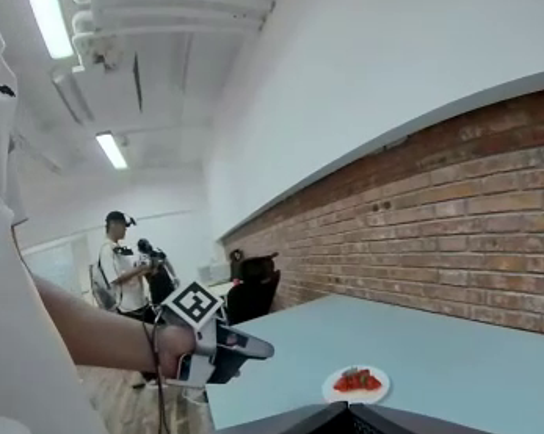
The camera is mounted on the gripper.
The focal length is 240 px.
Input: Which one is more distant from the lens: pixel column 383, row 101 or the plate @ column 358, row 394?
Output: pixel column 383, row 101
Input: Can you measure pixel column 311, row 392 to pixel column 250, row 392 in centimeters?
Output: 16.8 cm
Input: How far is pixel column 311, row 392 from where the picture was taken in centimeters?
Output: 44.6 cm
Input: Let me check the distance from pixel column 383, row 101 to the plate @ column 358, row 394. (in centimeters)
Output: 90.3 cm
